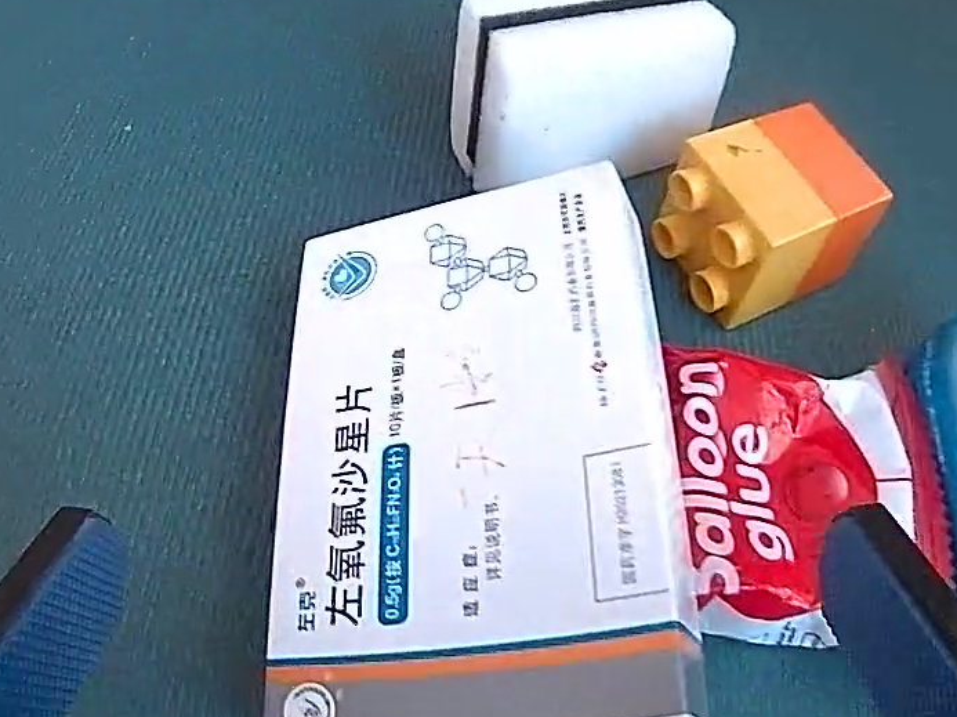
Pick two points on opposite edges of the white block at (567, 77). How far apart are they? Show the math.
Real span ≈ 6.4 cm
Opposite edges: (453, 89), (730, 61)
Span in pixels = √((730 − 453)² + (89 − 61)²) = 278 px
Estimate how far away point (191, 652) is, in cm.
13.2
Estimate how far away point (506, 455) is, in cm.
12.5
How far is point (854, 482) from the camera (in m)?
0.137
